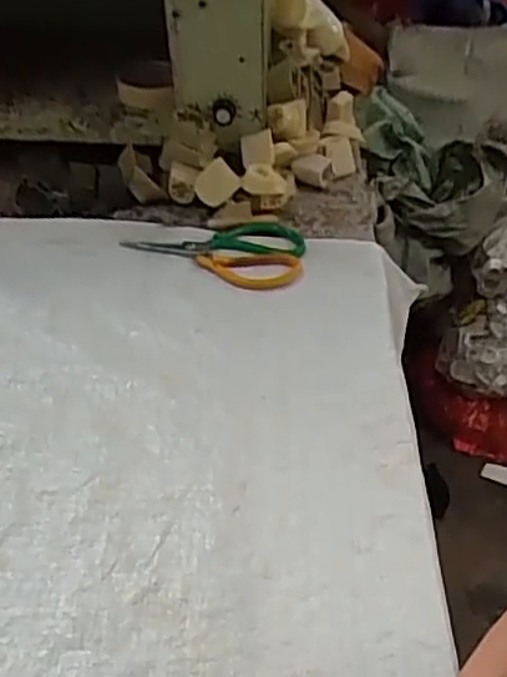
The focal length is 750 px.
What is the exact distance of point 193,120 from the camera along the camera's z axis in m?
0.88

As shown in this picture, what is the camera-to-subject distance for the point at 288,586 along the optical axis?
21.44 inches

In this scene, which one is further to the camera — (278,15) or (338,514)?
(278,15)

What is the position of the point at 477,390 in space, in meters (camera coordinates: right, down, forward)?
(0.461, 0.108, 1.512)

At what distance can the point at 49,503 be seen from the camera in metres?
0.60

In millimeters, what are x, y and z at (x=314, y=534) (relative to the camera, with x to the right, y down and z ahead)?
(48, 155, 577)

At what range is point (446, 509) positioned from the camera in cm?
143.9

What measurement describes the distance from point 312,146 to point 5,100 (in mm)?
373

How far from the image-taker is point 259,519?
58.4 centimetres

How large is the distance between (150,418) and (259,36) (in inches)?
17.18

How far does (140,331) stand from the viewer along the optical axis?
2.443 feet

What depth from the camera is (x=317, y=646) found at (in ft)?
1.68

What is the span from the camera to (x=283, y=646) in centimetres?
51.1

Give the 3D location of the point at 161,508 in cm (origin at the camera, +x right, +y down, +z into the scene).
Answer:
(-7.4, 13.6, 59.5)

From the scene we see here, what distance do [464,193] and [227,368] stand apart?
93.2cm

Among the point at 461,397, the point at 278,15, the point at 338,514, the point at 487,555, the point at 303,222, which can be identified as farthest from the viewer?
the point at 461,397

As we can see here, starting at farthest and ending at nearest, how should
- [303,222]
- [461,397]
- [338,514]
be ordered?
[461,397], [303,222], [338,514]

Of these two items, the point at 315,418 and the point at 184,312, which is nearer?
the point at 315,418

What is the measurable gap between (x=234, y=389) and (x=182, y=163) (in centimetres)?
31.1

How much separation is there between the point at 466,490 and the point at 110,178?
0.96 m

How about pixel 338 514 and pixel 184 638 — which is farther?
pixel 338 514

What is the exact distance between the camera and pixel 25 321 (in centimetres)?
74.5

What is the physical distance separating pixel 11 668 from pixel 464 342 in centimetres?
115.8
